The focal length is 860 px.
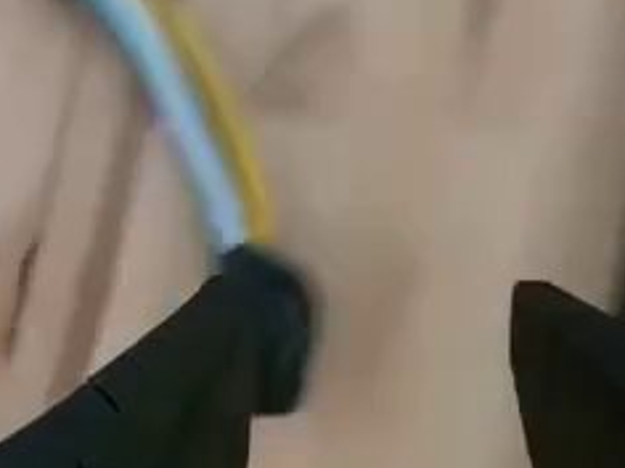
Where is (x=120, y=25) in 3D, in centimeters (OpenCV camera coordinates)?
(-4.3, -4.7, 19.1)

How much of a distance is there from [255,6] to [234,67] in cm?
1.6

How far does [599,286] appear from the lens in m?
0.215

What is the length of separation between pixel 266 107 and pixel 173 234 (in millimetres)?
36

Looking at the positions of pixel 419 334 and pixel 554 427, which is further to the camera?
pixel 419 334

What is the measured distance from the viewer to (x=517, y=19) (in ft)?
0.697

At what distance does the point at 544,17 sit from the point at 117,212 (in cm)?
11.6

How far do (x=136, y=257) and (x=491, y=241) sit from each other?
8.5 cm

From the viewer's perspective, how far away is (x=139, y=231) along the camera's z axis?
7.52 inches

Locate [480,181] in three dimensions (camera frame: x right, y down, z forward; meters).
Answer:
(0.041, -0.013, 0.209)

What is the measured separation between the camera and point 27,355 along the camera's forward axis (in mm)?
185

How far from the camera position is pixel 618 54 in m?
0.218

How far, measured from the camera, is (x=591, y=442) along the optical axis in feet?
0.277

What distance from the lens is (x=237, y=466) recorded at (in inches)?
3.70

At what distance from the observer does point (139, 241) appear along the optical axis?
19.1 centimetres

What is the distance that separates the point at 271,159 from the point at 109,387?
0.413ft

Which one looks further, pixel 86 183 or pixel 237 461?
pixel 86 183

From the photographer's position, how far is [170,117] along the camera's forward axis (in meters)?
0.193

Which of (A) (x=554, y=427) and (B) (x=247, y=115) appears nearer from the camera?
(A) (x=554, y=427)

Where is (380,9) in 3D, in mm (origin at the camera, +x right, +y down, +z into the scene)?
(16, -55, 204)

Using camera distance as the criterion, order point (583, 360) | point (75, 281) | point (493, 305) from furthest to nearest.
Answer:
point (493, 305) → point (75, 281) → point (583, 360)

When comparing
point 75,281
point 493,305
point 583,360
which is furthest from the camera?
point 493,305

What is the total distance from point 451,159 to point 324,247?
0.038 meters
